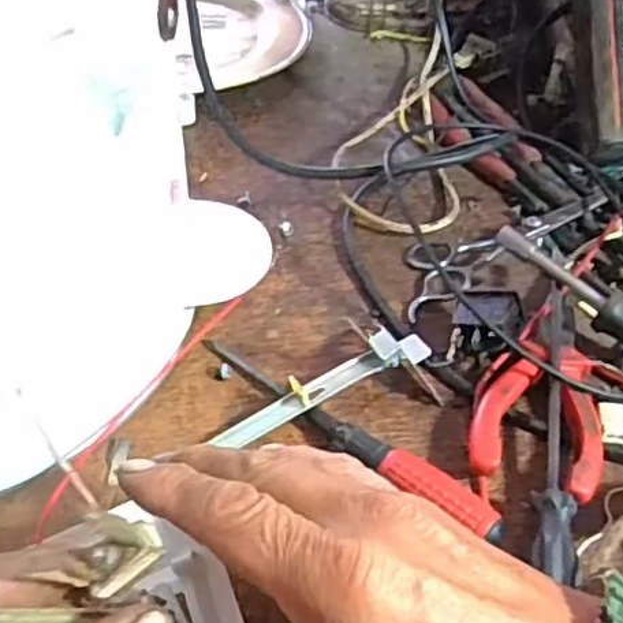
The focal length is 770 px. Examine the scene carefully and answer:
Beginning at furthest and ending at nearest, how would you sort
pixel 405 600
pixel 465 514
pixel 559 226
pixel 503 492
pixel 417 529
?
1. pixel 559 226
2. pixel 503 492
3. pixel 465 514
4. pixel 417 529
5. pixel 405 600

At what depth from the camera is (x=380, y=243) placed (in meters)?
0.443

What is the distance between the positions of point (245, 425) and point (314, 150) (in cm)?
22.2

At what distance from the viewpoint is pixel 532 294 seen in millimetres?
425

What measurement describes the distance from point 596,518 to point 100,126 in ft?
0.835

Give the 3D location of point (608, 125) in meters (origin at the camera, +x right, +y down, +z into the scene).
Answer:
(0.178, -0.109, 0.463)

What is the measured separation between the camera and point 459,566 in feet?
0.704

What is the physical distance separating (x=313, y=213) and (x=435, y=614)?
29.8cm

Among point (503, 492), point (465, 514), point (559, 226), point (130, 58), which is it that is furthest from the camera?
point (559, 226)

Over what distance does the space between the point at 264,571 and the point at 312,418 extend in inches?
5.58

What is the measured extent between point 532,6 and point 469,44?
7.8cm

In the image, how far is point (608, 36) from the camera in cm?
47.4

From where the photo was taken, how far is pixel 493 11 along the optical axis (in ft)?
2.032

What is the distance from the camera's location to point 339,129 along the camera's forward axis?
52.0 cm

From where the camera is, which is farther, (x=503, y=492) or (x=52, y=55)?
(x=503, y=492)

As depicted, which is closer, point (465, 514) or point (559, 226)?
point (465, 514)

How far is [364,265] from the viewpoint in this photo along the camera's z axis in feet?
1.403

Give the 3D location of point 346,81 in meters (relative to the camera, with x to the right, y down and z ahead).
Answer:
(0.026, -0.161, 0.563)

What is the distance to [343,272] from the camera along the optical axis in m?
0.425

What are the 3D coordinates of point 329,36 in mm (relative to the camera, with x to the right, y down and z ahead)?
(16, -205, 606)

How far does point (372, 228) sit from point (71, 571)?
28.6 centimetres

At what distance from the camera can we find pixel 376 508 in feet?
0.737

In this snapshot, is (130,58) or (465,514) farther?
(465,514)
